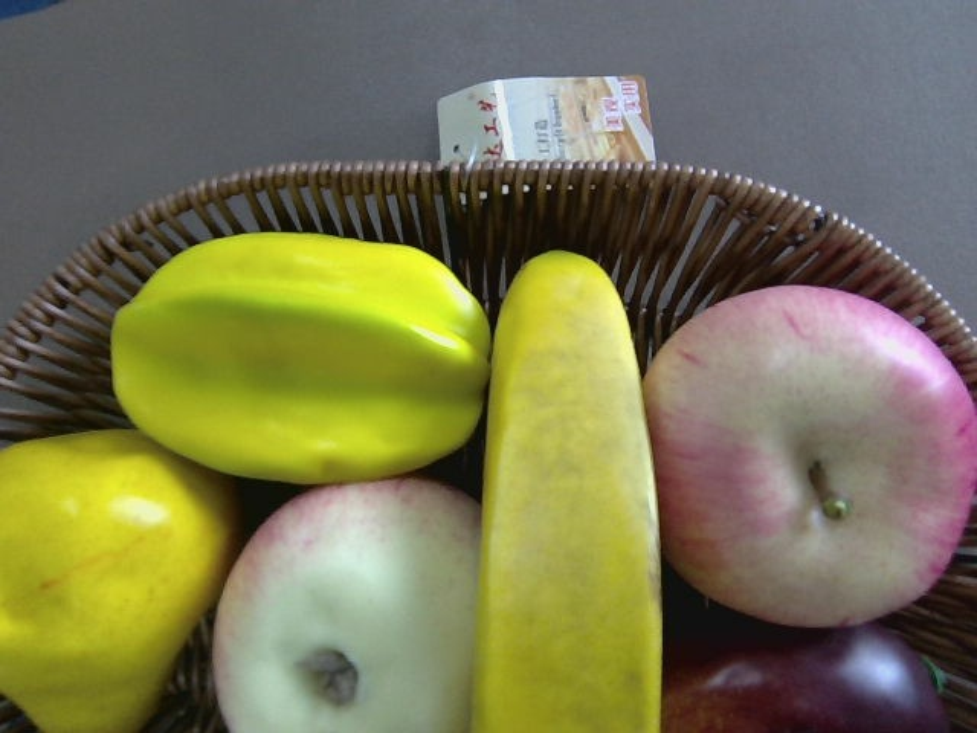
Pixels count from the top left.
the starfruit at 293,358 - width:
67 millimetres
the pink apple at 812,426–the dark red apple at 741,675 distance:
65 millimetres
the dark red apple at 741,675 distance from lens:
172 millimetres
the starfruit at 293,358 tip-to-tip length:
99 millimetres
